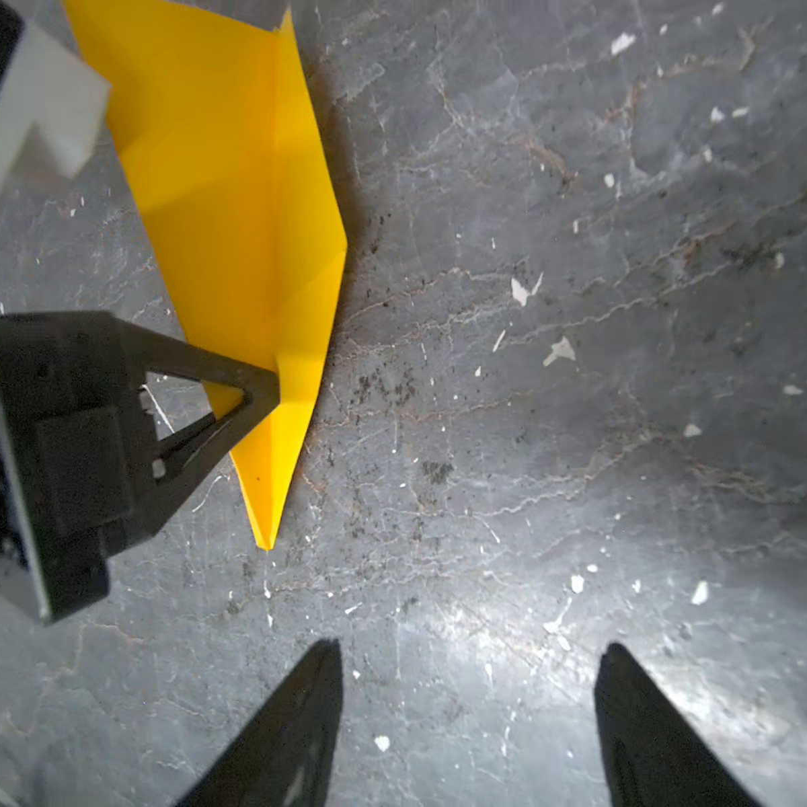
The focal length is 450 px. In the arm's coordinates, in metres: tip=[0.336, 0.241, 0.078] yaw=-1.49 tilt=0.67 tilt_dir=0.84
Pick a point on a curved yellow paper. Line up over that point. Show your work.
Curved yellow paper: pixel (212, 124)
Spot straight below the gripper: (557, 563)
Gap right in the picture: about -0.119 m
Gap up in the picture: about 0.150 m
Picture right, in the arm's axes = (cos(yaw), sin(yaw)) = (cos(-1.49), sin(-1.49)) = (0.081, -0.997)
Picture up, in the arm's axes = (-sin(yaw), cos(yaw)) = (0.997, 0.081)
Move = gap right * picture right + gap up * picture up = -0.119 * (0.081, -0.997) + 0.150 * (0.997, 0.081) = (0.140, 0.131) m
Goal = tip + move = (0.336, 0.241) + (0.140, 0.131) = (0.476, 0.372) m
Length of the move = sqrt(0.140^2 + 0.131^2) = 0.192 m
Lined up before moving (within 0.02 m)? 0.192 >= 0.02, so no
